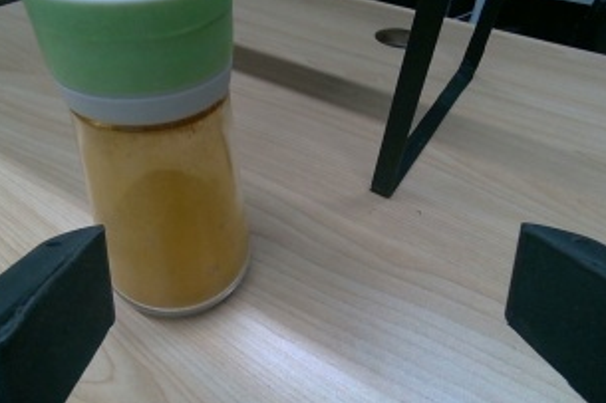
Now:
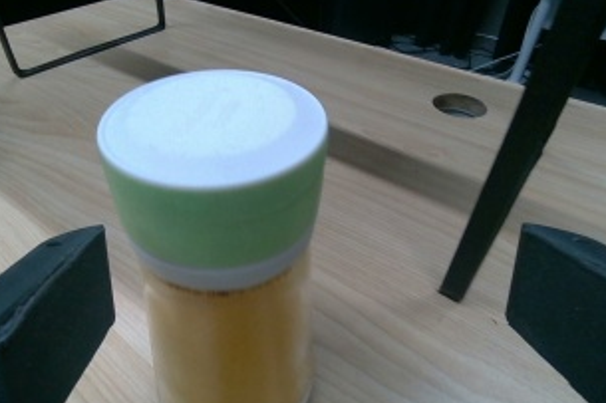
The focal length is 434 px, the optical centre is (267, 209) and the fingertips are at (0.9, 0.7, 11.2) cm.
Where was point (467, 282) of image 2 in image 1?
[397, 182]
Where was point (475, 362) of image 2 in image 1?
[401, 243]
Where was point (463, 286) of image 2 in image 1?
[393, 185]
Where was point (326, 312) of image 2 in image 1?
[266, 210]
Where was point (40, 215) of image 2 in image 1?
out of view
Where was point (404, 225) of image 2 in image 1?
[342, 138]
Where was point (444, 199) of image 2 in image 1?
[380, 116]
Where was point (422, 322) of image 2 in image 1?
[353, 214]
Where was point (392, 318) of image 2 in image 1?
[326, 212]
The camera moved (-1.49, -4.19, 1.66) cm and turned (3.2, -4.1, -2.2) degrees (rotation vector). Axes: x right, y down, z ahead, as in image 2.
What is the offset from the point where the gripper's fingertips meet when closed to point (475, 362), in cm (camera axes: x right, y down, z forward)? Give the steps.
Same point in image 1: (401, 243)
Lens distortion: small
Corrected for the turn = (401, 243) rotated by (-3.2, 4.1, 2.2) degrees = (435, 275)
Shift in y = 275 - 362 = -87 px
Pixels from centre = 275 - 209 = 66 px
Depth = (focal length * move down - pixels from centre * move ahead) / shift = (434 * (-4.19) - 66 * 1.66) / (-87) = (-1818.46 - 109.56) / (-87) = -1928.02 / (-87) = 22.2 cm
Right of the camera ≈ 10.8 cm
Down from the camera ≈ 7.9 cm
Offset = (right, down, depth) - fingertips = (10.8, 7.9, 22.2) - (0.9, 0.7, 11.2) = (9.9, 7.2, 11.0) cm
Between the fingers? no
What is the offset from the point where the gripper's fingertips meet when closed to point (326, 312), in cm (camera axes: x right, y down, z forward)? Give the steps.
Same point in image 1: (266, 210)
Lens distortion: small
Corrected for the turn = (266, 210) rotated by (-3.2, 4.1, 2.2) degrees = (297, 235)
Shift in y = 235 - 312 = -77 px
Pixels from centre = 235 - 209 = 26 px
Depth = (focal length * move down - pixels from centre * move ahead) / shift = (434 * (-4.19) - 26 * 1.66) / (-77) = (-1818.46 - 43.16) / (-77) = -1861.62 / (-77) = 24.2 cm
Right of the camera = (x - centre x) * depth / focal length = (326 - 267) * 24.2 / 434 = 3.3 cm
Down from the camera = (y - centre y) * depth / focal length = (312 - 209) * 24.2 / 434 = 5.7 cm
Offset = (right, down, depth) - fingertips = (3.3, 5.7, 24.2) - (0.9, 0.7, 11.2) = (2.4, 5.0, 13.0) cm
Between the fingers? no
